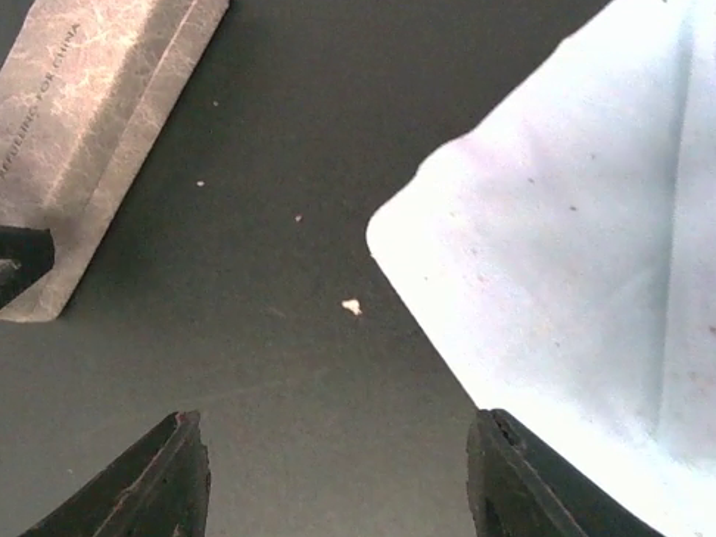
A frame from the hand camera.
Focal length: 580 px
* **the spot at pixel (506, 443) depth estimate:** 80 mm
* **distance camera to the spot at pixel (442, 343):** 173 mm
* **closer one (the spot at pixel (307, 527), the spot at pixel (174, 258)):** the spot at pixel (307, 527)
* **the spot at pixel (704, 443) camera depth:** 143 mm
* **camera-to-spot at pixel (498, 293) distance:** 167 mm
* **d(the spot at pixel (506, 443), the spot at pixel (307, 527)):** 124 mm
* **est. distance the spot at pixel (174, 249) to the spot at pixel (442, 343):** 110 mm
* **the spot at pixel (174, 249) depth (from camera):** 219 mm
